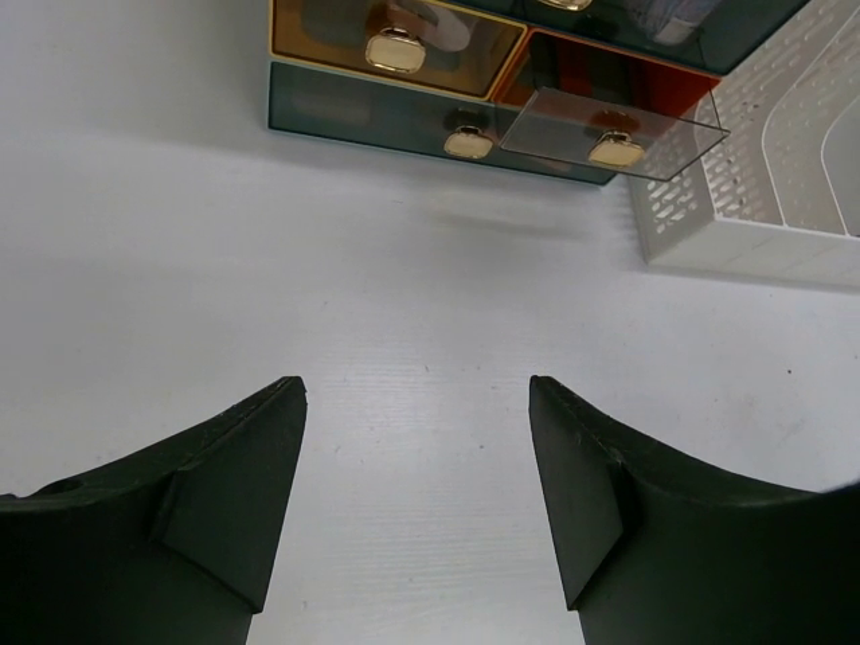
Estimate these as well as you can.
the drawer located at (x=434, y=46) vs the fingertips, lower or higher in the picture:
higher
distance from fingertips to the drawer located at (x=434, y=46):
29 cm
